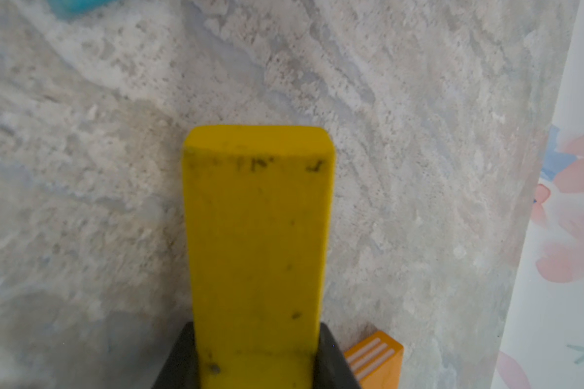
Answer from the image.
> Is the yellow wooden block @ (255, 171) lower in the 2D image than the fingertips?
No.
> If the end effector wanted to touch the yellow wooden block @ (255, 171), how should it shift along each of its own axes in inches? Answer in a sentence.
In the end effector's own frame, reaching the yellow wooden block @ (255, 171) takes a move of 0.1 inches left, 2.2 inches up and 0.3 inches back.
